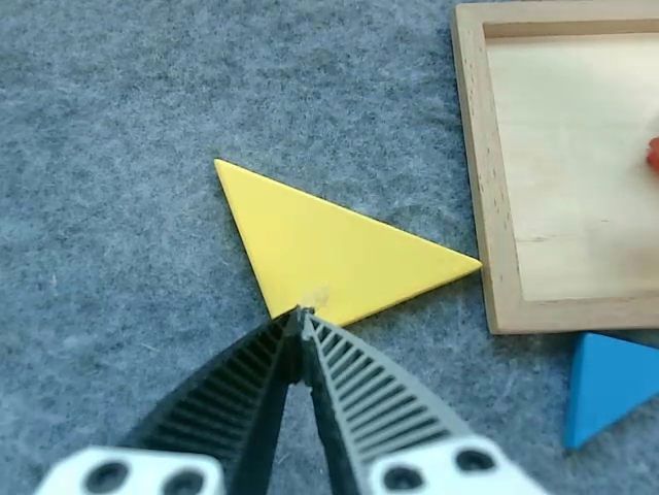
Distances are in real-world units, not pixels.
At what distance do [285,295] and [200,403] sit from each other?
0.194 ft

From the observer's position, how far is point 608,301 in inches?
5.57

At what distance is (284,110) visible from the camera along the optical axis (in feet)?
0.557

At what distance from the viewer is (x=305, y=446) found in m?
0.138

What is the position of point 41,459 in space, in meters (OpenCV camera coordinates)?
(-0.087, 0.063, 0.140)

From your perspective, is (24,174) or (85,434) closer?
(85,434)

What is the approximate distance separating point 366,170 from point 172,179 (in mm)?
68

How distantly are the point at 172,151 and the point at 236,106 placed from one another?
0.028 meters

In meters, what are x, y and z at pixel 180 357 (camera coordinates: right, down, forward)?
(-0.047, 0.034, 0.147)

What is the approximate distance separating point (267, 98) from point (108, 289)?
0.087 metres

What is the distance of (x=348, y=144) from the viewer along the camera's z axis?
16.6 cm

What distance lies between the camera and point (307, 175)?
6.41 inches

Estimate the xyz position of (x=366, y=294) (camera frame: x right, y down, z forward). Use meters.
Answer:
(0.011, 0.014, 0.142)

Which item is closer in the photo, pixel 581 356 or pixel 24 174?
pixel 581 356

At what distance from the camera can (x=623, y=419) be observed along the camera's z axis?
140mm

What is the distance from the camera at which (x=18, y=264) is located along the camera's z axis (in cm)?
15.6

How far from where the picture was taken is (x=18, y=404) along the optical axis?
0.473 ft

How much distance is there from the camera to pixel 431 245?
0.146 m

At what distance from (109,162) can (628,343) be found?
7.04 inches

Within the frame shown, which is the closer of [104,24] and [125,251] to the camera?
[125,251]

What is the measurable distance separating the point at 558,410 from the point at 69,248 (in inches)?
6.50
